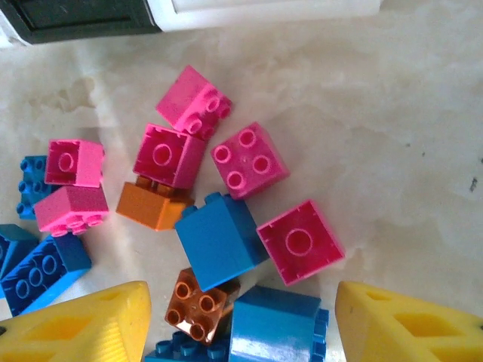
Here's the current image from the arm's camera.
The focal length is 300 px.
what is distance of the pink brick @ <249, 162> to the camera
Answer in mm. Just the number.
158

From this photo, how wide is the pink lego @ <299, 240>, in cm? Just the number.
3.2

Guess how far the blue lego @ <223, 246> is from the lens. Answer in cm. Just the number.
14.6

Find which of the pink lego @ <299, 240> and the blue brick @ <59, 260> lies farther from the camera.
blue brick

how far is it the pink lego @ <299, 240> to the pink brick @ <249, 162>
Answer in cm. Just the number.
4.8

